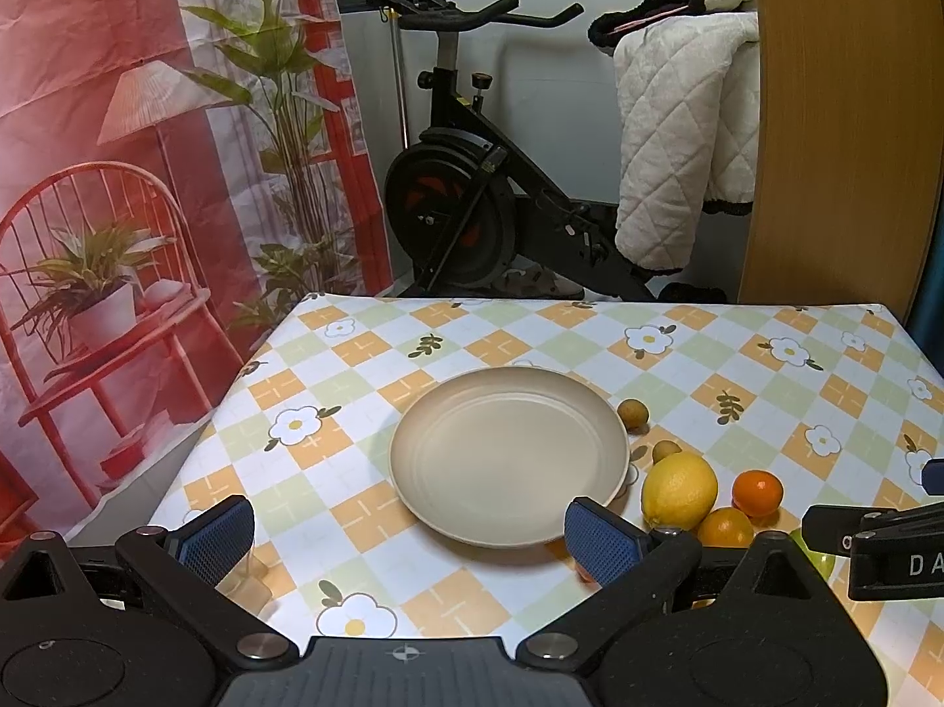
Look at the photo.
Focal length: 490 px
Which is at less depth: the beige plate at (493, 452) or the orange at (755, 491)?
the orange
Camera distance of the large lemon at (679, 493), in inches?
12 inches
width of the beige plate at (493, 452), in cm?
19 centimeters
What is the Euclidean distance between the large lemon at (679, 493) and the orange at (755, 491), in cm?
7 centimeters
